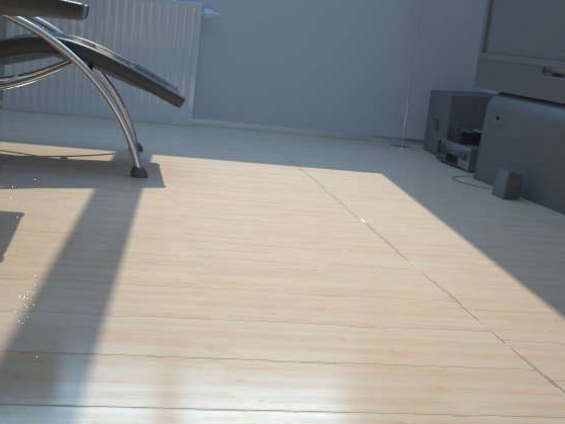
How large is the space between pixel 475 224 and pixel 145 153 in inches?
69.6

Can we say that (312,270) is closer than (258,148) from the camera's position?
Yes

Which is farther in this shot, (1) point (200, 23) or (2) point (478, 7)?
(2) point (478, 7)

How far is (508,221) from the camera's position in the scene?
12.4 ft

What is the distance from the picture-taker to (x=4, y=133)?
15.4 ft

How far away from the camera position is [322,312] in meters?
2.25

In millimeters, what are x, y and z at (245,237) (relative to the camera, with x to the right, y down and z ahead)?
(-123, 83, 2959)

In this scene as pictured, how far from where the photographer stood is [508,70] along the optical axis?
4.74 m

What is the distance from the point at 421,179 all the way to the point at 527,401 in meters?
2.97

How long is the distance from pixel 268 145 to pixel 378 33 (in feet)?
4.38

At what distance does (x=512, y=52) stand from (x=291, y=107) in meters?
1.84

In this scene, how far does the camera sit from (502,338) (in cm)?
219

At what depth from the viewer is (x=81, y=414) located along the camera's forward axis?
5.02ft

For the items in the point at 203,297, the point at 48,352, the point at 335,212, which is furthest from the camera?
the point at 335,212

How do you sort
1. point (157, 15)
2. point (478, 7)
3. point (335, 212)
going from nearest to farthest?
point (335, 212) < point (157, 15) < point (478, 7)

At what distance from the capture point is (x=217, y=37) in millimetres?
5976

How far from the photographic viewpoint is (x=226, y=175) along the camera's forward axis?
13.6ft

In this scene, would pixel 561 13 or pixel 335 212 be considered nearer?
pixel 335 212

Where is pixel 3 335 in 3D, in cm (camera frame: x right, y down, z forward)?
(-57, 25, 185)

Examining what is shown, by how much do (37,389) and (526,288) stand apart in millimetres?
1598

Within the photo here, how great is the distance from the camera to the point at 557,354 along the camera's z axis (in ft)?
6.94

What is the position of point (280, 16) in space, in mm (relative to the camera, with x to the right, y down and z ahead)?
(-13, -1309, 6015)

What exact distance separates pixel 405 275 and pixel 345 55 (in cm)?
368
